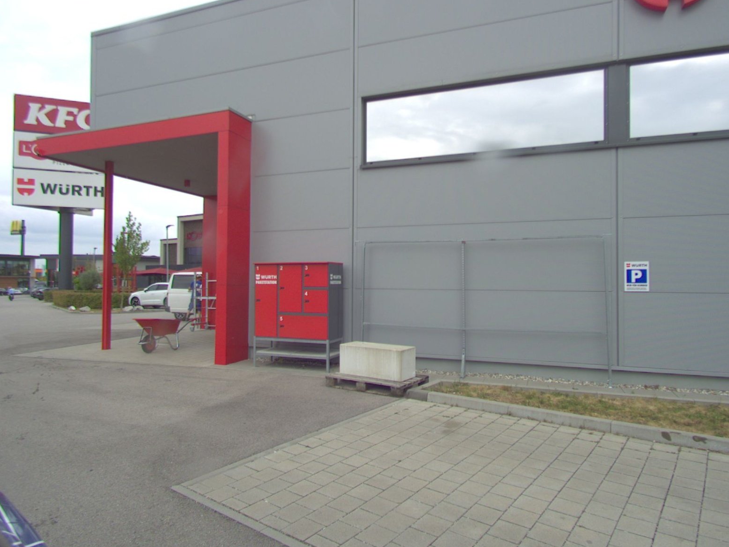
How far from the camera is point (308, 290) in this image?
741 centimetres

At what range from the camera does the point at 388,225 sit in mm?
7620

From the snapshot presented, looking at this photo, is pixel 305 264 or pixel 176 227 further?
pixel 176 227

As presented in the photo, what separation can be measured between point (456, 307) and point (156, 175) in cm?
836

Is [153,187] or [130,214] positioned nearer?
[153,187]

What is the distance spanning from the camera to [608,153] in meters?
6.48

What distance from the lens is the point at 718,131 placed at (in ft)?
20.2

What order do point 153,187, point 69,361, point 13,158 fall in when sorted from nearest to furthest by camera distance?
point 69,361 → point 153,187 → point 13,158

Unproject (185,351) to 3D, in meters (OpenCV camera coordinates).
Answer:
(-3.84, 1.62, 10.15)

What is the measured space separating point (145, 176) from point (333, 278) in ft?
22.7

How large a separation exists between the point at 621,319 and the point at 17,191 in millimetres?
54145

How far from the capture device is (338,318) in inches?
307

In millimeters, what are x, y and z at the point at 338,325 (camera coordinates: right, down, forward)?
(-429, 836, 7777)

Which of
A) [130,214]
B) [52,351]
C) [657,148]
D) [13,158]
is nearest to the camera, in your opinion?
[657,148]

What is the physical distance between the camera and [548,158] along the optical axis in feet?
22.1

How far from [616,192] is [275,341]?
217 inches

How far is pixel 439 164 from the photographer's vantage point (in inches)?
288

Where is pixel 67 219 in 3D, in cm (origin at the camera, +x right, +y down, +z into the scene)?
(-3019, -527, 4784)

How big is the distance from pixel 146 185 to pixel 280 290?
7.09 metres

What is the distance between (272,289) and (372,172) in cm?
249

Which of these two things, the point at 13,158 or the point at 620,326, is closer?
the point at 620,326

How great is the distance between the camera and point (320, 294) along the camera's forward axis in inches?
289

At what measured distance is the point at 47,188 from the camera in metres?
46.2
